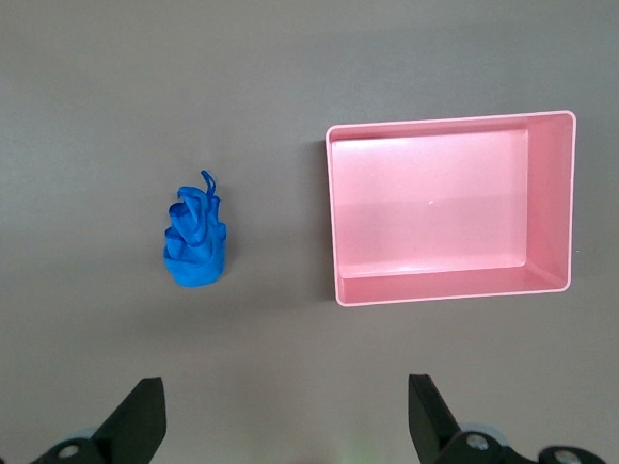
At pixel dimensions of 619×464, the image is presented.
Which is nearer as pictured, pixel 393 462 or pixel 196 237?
pixel 196 237

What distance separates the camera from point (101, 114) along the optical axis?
2.028 feet

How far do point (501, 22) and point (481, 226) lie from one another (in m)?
0.30

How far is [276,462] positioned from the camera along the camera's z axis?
71.6cm

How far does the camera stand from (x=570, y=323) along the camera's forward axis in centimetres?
66.5

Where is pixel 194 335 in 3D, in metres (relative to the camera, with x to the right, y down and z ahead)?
(-0.188, 0.170, 0.678)

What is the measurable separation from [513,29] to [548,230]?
0.970 ft

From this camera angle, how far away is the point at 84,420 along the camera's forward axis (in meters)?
0.71

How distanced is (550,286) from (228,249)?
47.2 cm

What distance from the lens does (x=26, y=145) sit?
627mm

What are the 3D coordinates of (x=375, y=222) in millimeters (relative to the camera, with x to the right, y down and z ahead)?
(102, -15, 639)

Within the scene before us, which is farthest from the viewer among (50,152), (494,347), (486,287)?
(494,347)

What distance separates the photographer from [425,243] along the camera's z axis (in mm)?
643

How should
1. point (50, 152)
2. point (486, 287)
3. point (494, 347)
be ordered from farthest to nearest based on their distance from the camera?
point (494, 347)
point (50, 152)
point (486, 287)

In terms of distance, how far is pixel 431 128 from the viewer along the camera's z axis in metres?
0.59

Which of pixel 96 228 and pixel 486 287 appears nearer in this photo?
pixel 486 287

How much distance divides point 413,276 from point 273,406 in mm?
323

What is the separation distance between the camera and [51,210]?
2.115ft

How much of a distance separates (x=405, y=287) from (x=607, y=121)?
1.296ft

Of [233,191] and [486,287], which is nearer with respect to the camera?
[486,287]

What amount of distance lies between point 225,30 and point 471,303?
561mm

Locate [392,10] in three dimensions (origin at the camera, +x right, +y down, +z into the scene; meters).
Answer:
(0.118, -0.318, 0.586)

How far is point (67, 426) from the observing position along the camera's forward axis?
70.9cm
